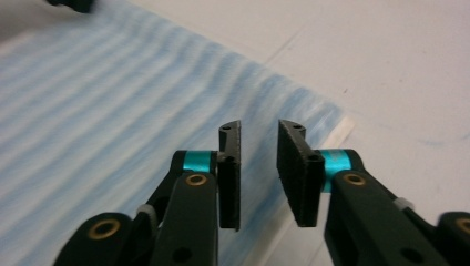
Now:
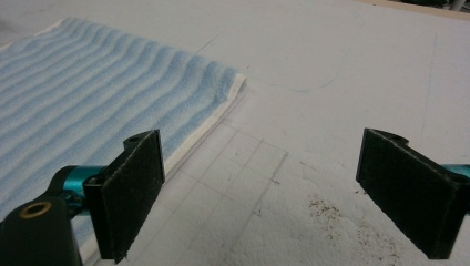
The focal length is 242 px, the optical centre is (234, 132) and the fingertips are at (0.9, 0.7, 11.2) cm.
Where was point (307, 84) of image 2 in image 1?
[439, 132]
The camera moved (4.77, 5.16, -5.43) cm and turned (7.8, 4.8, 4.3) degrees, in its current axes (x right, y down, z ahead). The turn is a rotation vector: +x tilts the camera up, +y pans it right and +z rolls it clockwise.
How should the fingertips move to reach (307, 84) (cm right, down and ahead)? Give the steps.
Match in image 1: (439, 132)
Lens distortion: small
Corrected for the turn = (439, 132) rotated by (-7.8, -4.8, -4.3) degrees = (408, 150)
Shift in x = 408 − 307 = 101 px
Pixels from centre = 408 − 234 = 174 px
Depth = (focal length × move right − pixels from centre × move ahead) / shift = (242 × 4.77 − 174 × (-5.43)) / 101 = (1154.34 − (-944.82)) / 101 = 2099.16 / 101 = 20.8 cm
Right of the camera = (x − centre x) × depth / focal length = (307 − 234) × 20.8 / 242 = 6.3 cm
Down from the camera = (y − centre y) × depth / focal length = (84 − 132) × 20.8 / 242 = -4.1 cm
Offset = (right, down, depth) − fingertips = (6.3, -4.1, 20.8) − (0.9, 0.7, 11.2) = (5.4, -4.8, 9.6) cm
Would closing now pinch that exact spot? no
